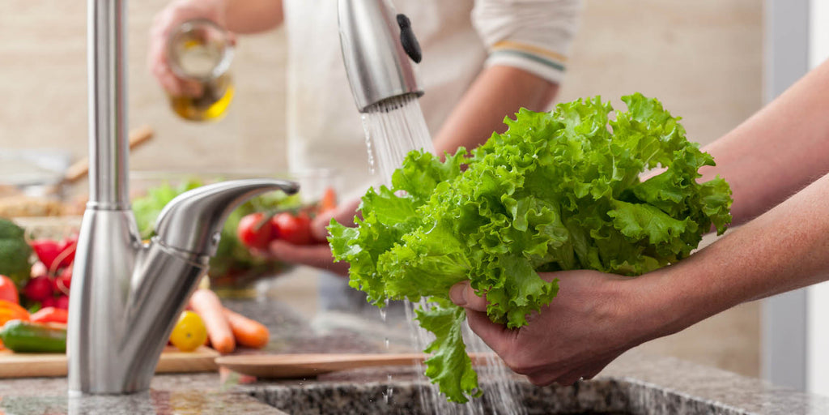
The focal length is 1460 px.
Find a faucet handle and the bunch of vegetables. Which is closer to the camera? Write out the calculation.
Faucet handle: at (210, 211), depth ≈ 123.5 cm
Bunch of vegetables: at (531, 216), depth ≈ 101.6 cm
Depths: 101.6 < 123.5
Closer: bunch of vegetables
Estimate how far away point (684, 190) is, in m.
1.059
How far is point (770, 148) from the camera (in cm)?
126.5
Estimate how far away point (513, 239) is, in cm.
101.8
